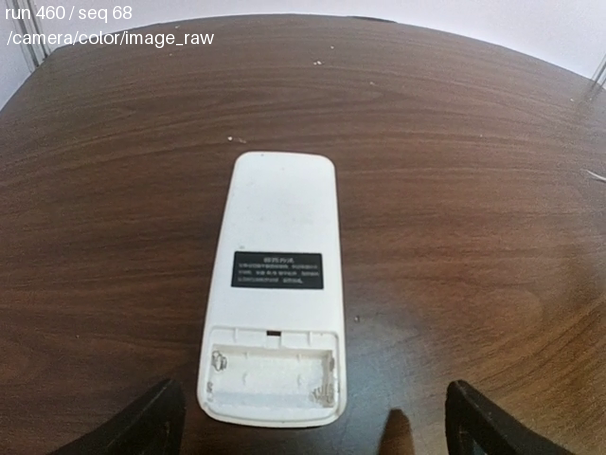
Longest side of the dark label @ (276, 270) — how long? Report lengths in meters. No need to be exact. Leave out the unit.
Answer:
0.04
